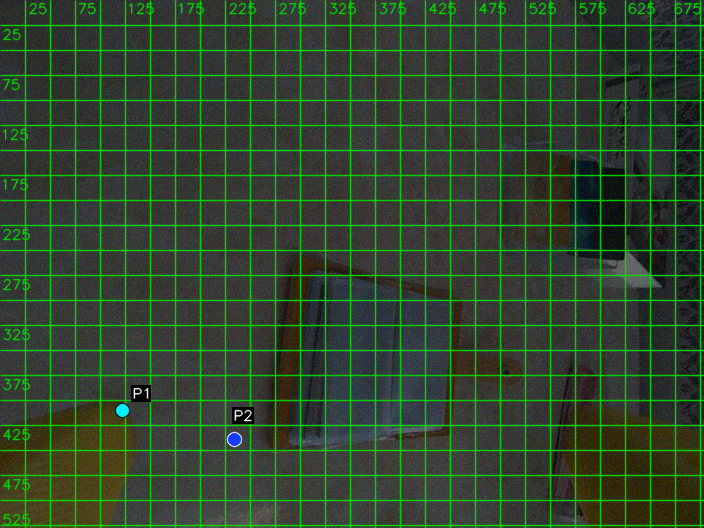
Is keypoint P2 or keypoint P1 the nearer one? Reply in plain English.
That's keypoint P1.
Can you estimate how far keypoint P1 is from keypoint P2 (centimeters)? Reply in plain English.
About 13.9 cm apart.
